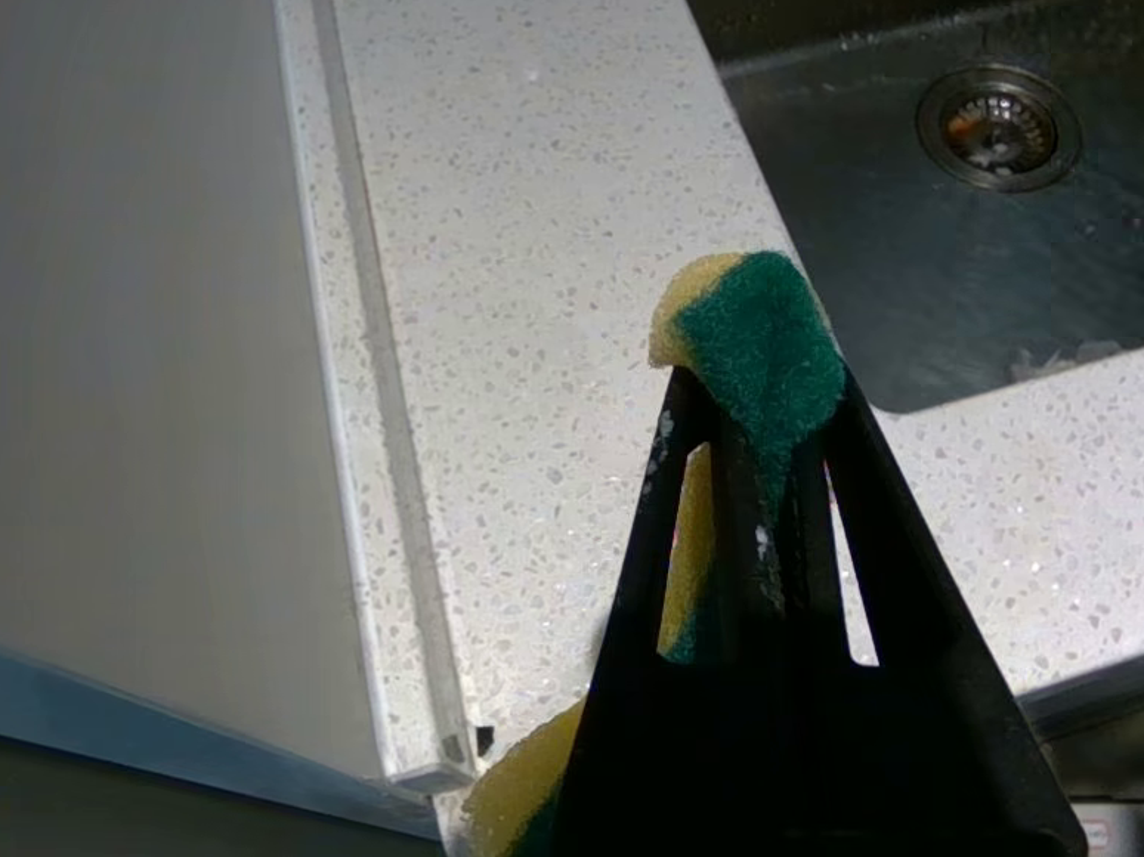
estimated width of the drain at (998, 127): 0.121 metres
the drain at (998, 127) z-depth: 0.709 metres
